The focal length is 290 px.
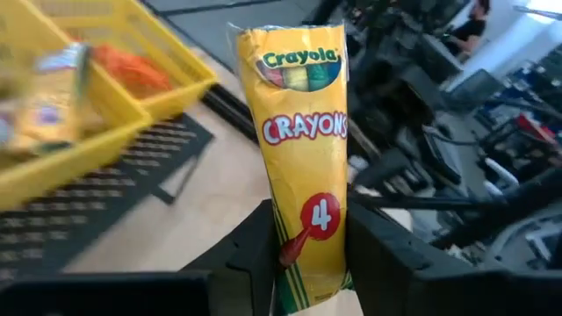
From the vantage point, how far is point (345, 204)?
0.09 metres

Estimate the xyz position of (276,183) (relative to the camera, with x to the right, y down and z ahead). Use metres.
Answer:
(-0.002, 0.007, 0.085)

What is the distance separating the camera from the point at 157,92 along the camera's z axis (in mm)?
293

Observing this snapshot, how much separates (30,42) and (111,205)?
0.14 m

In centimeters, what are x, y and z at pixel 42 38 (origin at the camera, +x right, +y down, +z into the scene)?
(-18.5, -9.4, 21.6)

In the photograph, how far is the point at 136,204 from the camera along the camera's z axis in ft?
0.76

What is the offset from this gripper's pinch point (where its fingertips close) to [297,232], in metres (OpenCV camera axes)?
(-0.006, 0.003, -0.023)

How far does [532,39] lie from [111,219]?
534.2 cm

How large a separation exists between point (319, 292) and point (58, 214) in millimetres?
197

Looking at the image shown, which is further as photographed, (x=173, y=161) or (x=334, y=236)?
(x=173, y=161)

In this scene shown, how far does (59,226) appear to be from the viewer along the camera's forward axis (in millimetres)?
191

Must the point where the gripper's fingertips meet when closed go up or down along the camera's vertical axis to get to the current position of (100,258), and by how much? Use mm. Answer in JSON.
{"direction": "down", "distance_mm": 95}

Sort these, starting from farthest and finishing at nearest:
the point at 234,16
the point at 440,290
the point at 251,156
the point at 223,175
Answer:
the point at 234,16 > the point at 251,156 > the point at 223,175 > the point at 440,290

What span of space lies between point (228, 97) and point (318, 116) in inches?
23.40

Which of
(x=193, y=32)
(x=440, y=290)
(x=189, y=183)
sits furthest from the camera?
(x=193, y=32)

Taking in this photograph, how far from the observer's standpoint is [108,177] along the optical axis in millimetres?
231

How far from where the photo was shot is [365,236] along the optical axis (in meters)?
0.08

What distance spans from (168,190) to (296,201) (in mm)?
390

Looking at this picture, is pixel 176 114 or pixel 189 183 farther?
pixel 189 183

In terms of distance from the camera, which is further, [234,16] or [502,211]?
[234,16]

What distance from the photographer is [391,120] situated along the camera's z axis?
308mm

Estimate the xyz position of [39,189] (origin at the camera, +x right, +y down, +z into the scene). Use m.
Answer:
(-0.161, 0.019, 0.186)

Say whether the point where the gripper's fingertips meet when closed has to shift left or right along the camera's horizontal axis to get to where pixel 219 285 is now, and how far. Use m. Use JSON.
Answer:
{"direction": "left", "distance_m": 0.019}

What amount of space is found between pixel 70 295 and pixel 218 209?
43.7 centimetres

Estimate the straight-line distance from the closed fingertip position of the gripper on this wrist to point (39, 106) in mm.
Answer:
180

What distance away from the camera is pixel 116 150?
0.23 metres

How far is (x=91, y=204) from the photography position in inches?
8.32
